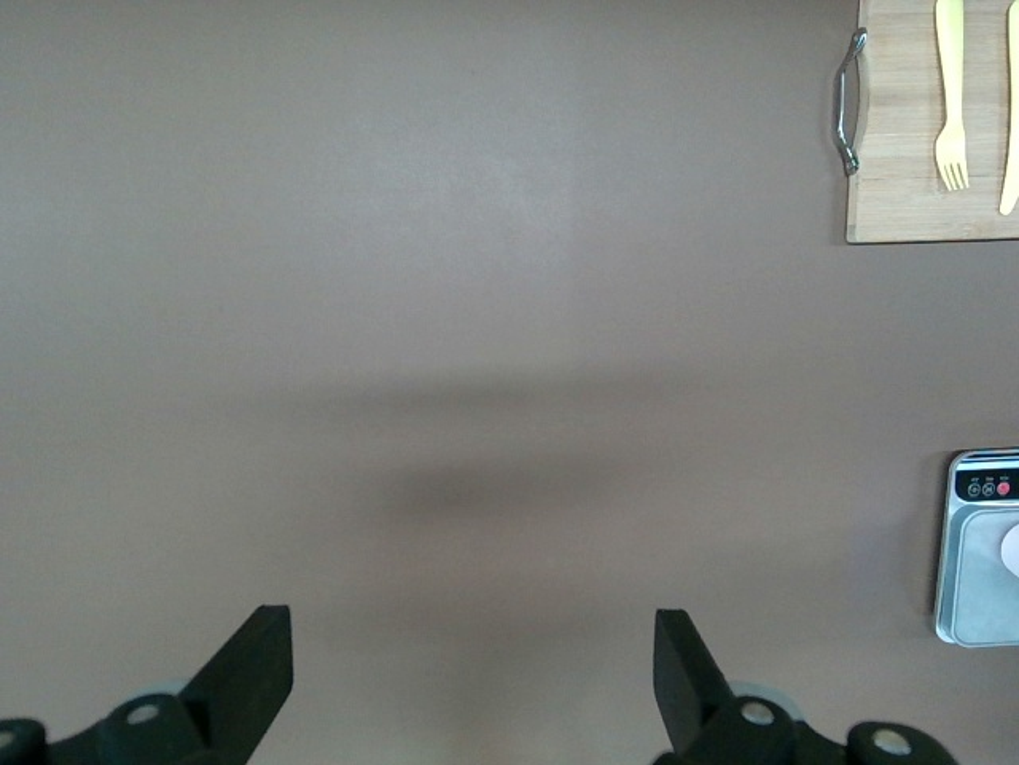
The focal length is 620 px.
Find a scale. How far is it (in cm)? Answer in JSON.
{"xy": [978, 577], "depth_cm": 59.6}
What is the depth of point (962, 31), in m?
0.527
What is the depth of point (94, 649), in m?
0.608
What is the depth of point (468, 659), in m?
0.625
